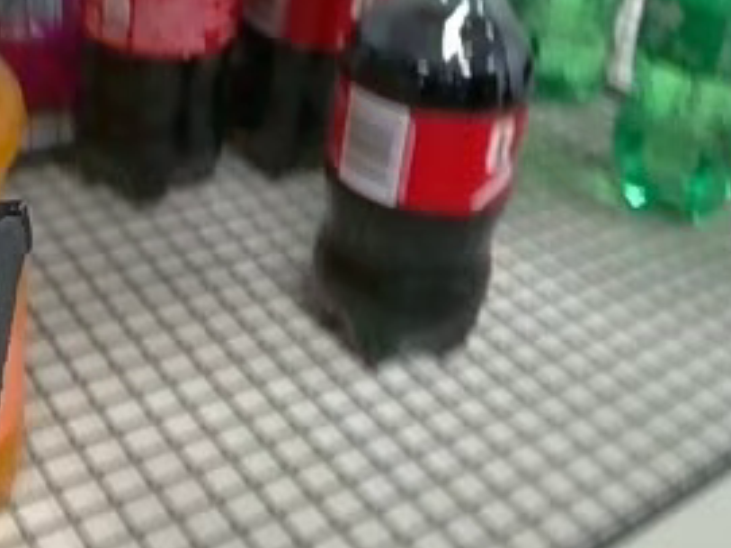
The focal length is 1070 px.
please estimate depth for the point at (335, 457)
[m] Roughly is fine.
0.32
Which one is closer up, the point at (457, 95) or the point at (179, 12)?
point at (457, 95)
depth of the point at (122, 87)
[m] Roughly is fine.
0.37
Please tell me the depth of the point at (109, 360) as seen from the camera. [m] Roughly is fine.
0.34
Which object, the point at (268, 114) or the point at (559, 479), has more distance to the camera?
point at (268, 114)
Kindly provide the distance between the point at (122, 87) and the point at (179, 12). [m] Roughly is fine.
0.04
